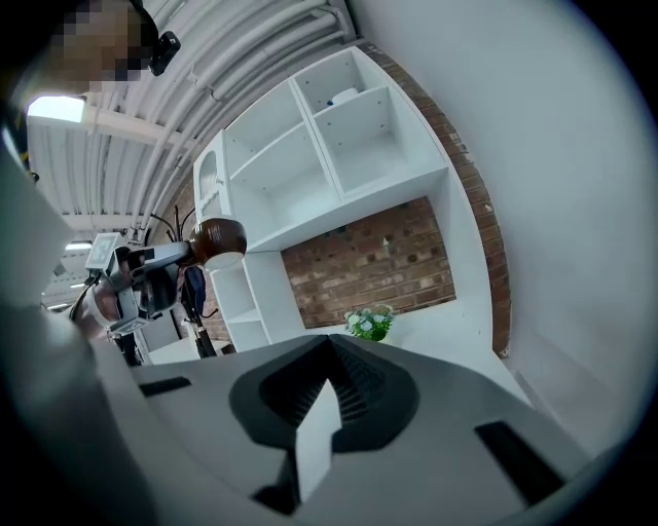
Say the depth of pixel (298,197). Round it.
Looks like 71 centimetres.

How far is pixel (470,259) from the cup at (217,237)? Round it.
Just about 58 centimetres.

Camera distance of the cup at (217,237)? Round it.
Estimated at 21 centimetres.

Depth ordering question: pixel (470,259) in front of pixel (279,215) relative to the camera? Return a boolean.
true

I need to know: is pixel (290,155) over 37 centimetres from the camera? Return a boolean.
true

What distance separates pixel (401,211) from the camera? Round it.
It's 63 centimetres away.

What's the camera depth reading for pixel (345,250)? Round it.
Somewhere near 73 centimetres.

